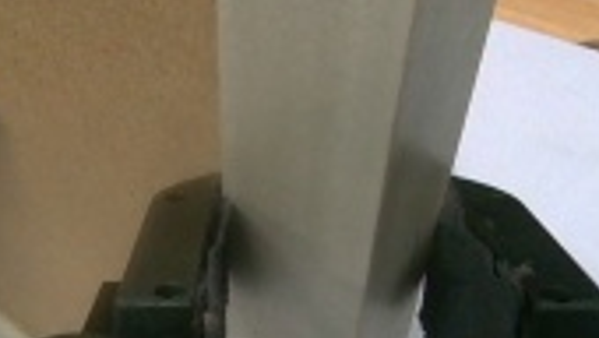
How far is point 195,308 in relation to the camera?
0.072 metres

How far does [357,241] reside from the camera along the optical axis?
0.083 m

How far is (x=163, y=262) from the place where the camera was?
79mm

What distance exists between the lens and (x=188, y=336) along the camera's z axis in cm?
7.2

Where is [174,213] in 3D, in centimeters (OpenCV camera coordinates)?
(-1.5, 0.5, 9.1)

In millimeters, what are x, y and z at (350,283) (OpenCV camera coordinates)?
(6, 13, 87)

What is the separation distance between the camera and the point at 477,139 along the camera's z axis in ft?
0.967

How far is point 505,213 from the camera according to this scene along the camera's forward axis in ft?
0.306

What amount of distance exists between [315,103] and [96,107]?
7.3 cm

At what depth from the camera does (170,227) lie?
8.7 centimetres

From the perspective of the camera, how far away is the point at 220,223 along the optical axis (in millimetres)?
91

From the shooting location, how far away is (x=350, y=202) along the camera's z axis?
0.266 ft

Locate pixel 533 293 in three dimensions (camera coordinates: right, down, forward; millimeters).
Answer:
(23, 12, 75)
